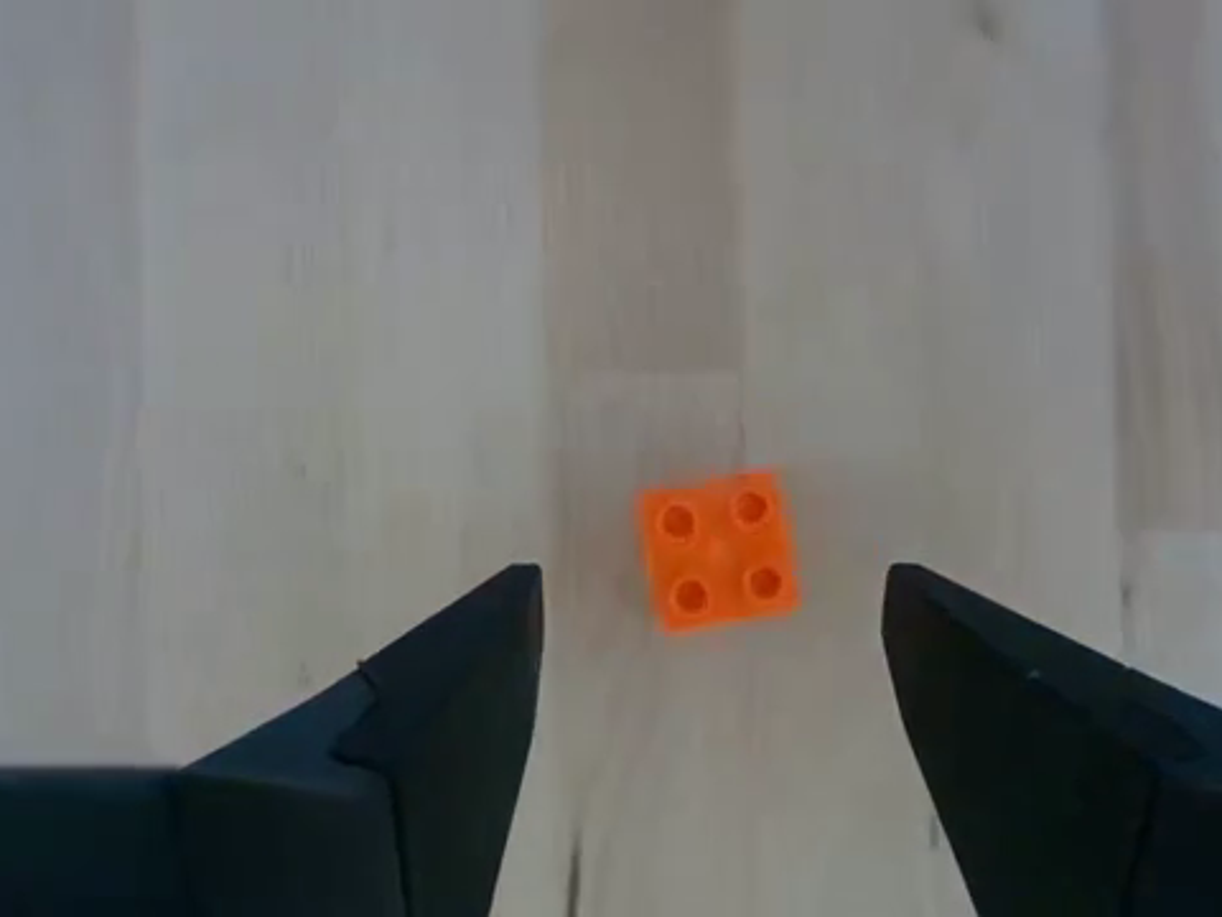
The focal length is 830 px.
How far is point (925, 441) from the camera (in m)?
0.203
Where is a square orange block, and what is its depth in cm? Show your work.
Location: (719, 551)
Endpoints: (642, 562), (793, 539)
Apparent span = sqrt((793 - 642)**2 + (562 - 539)**2) = 153 px
Physical span ~ 3.3 cm
Distance from the camera = focal length * physical span / apparent span = 830 * 3.3 / 153 = 17.9 cm
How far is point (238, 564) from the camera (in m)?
0.191
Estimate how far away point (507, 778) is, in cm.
9.0
